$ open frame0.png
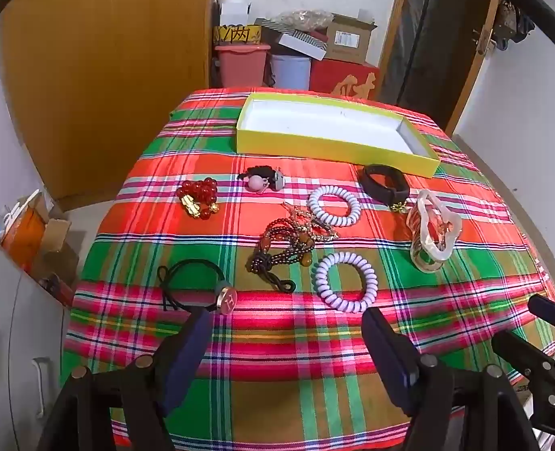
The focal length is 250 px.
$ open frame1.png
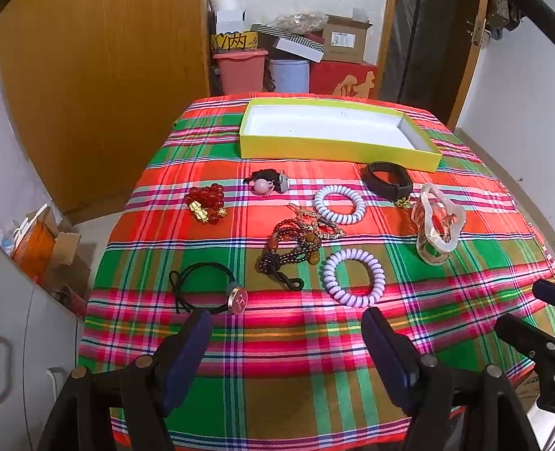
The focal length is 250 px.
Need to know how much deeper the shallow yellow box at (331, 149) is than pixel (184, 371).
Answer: 22.5 cm farther.
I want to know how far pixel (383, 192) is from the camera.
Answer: The camera is 25.8 cm from pixel (383, 192).
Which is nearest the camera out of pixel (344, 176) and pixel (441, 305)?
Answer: Pixel (441, 305), by the look of it.
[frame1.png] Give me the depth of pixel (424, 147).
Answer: Roughly 33.0 cm from the viewpoint.
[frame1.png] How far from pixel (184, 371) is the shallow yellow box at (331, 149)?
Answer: My estimate is 28.7 cm.
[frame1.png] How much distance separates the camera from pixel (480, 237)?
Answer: Maybe 22.4 cm.
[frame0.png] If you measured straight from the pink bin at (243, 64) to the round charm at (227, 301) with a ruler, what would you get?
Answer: My estimate is 98.7 cm.
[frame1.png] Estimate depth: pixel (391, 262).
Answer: About 20.2 cm from the camera.
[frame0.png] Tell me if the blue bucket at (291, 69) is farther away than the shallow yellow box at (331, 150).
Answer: Yes.
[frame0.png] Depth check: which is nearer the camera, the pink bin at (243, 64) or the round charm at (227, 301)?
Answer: the round charm
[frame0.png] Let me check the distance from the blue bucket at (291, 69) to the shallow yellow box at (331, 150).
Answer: ~88.4 cm
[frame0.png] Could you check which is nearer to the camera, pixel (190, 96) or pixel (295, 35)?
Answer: Pixel (190, 96) is closer to the camera.
